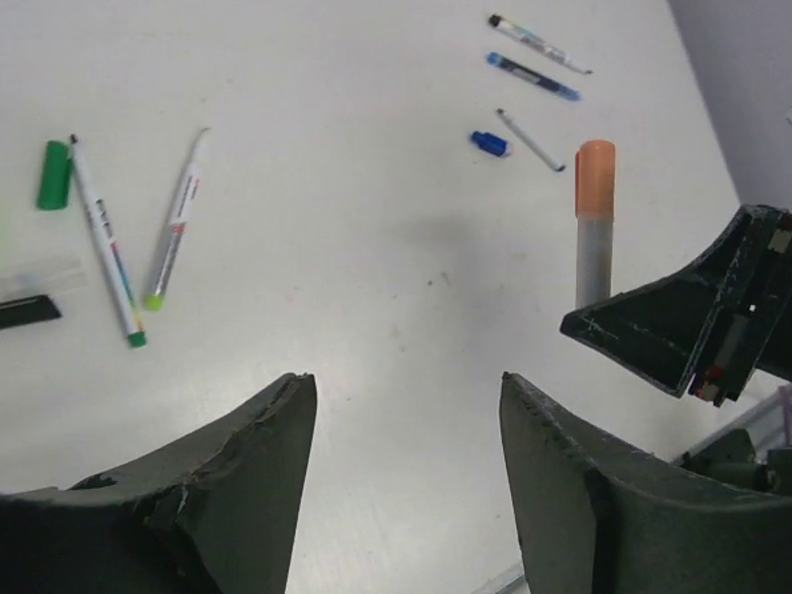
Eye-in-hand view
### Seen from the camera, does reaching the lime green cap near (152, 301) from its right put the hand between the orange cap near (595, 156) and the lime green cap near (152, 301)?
yes

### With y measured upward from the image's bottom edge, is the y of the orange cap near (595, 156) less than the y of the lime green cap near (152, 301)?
no

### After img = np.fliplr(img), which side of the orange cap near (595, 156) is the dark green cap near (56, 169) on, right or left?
right

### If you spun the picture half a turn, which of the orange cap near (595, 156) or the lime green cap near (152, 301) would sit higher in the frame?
the lime green cap

